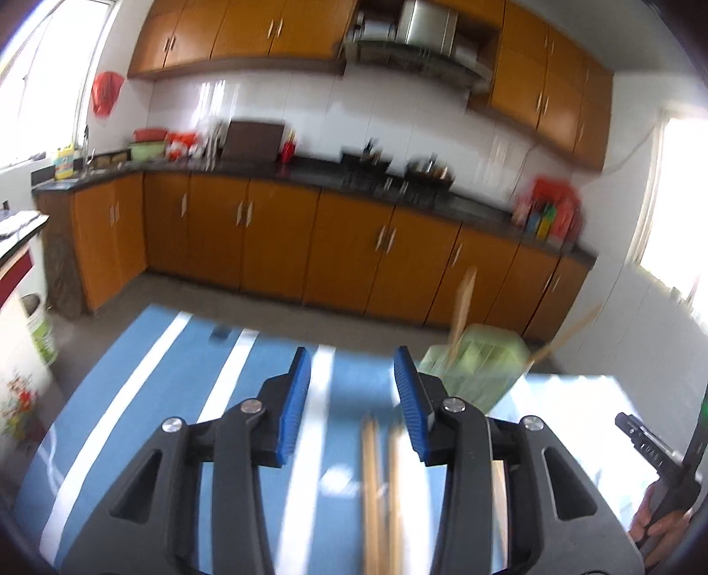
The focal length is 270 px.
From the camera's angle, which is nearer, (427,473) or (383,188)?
(427,473)

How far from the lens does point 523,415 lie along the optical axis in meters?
0.387

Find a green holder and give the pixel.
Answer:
(476, 367)

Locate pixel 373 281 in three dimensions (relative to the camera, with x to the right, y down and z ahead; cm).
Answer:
(11.3, -3.7, 150.6)

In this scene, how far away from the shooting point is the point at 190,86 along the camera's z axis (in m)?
1.379

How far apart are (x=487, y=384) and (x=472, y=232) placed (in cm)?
124.0

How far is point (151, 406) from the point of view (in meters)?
0.260

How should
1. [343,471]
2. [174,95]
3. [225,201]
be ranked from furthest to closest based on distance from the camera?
1. [174,95]
2. [225,201]
3. [343,471]

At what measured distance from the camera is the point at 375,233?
1.364 meters

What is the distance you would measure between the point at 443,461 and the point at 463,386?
23.9cm

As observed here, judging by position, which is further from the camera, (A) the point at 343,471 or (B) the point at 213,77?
(B) the point at 213,77

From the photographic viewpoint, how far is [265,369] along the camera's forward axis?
0.383m

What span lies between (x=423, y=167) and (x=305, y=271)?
88.3 centimetres

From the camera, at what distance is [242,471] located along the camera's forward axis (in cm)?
5.0

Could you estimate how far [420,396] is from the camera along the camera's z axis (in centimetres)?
8.3

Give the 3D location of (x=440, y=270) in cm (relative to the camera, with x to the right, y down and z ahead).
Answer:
(48.1, -10.3, 145.6)

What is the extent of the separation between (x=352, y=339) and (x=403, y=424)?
115.3cm

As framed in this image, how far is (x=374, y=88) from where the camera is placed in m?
1.457
